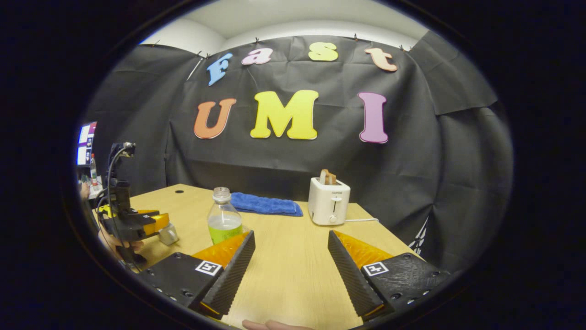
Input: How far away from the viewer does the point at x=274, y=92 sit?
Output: Depth: 73.6 cm.
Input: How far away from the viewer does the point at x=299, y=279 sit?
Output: That's 21.9 cm.
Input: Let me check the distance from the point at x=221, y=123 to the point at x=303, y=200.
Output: roughly 73.3 cm
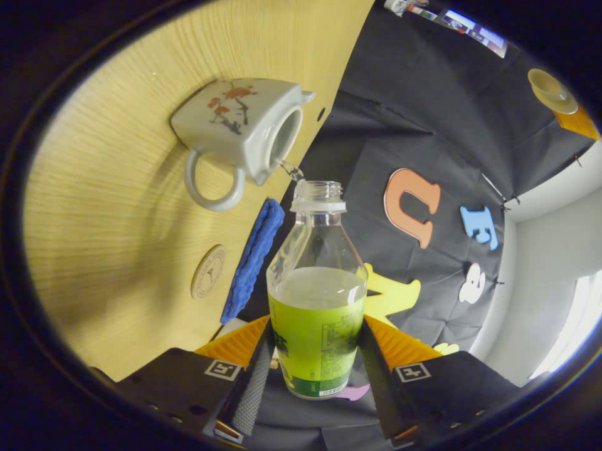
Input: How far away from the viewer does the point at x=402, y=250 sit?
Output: Depth: 71.9 cm.
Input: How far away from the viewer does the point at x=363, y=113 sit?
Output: That's 80.2 cm.
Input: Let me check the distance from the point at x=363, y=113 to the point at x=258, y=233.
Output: roughly 82.9 cm
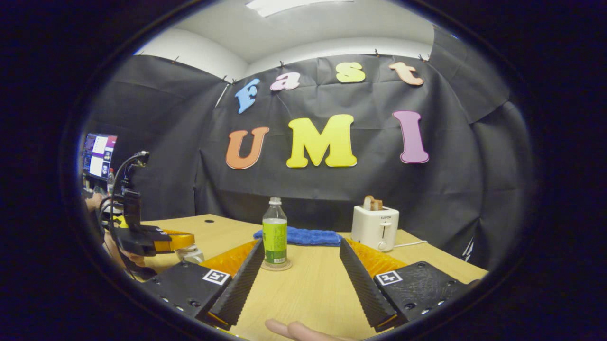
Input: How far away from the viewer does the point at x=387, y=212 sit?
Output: Depth: 41.0 cm.
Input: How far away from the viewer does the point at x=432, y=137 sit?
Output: That's 52.0 cm.
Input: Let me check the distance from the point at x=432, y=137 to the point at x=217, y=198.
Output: roughly 136.4 cm
